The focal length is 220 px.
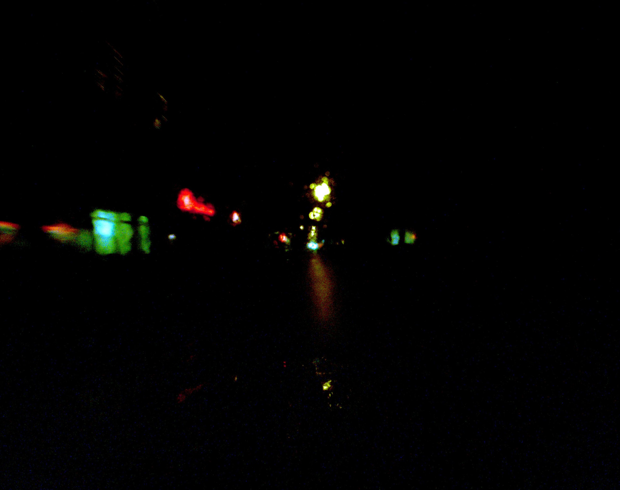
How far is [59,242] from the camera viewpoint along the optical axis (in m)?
7.97

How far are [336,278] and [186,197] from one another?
31.2 feet

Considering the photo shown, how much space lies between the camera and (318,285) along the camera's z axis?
855 cm

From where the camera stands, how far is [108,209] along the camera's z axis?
950 centimetres

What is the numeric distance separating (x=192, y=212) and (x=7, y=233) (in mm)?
6952

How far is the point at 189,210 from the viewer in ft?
41.6

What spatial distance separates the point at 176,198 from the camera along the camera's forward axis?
38.0ft

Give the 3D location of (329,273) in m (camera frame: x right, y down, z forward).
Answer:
(0.98, 1.39, 11.55)

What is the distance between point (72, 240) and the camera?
8354mm

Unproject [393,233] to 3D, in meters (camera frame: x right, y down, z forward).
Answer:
(9.36, -1.58, 24.92)

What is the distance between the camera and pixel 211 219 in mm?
15398

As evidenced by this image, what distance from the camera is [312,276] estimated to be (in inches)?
428

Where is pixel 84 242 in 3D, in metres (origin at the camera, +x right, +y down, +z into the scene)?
(-9.20, -0.22, 8.85)

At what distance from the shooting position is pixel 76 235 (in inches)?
344
